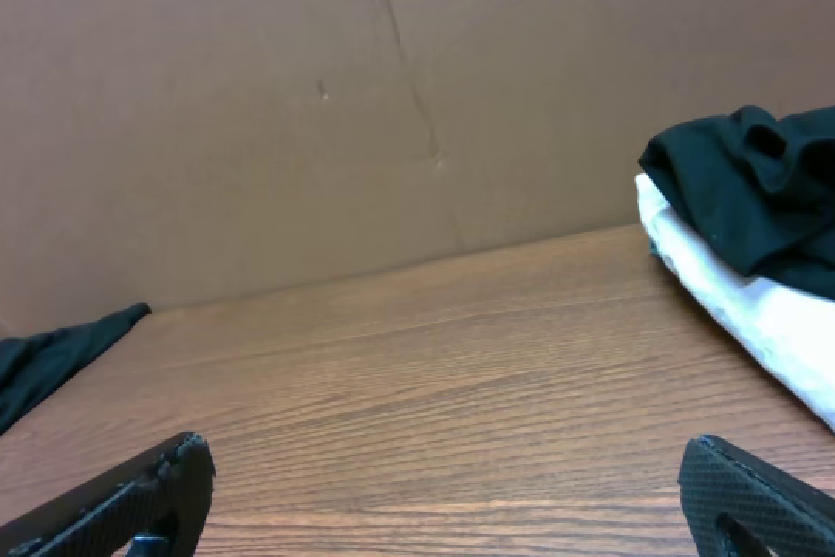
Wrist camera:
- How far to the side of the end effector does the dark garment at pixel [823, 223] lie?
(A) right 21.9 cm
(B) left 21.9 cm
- (A) right 21.9 cm
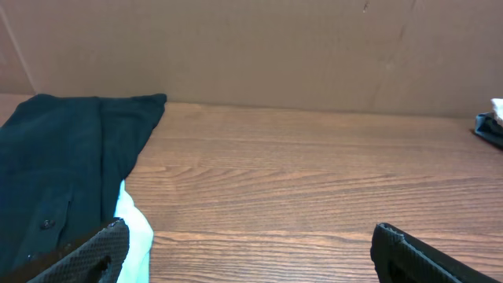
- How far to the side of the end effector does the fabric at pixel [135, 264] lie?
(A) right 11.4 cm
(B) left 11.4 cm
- (B) left 11.4 cm
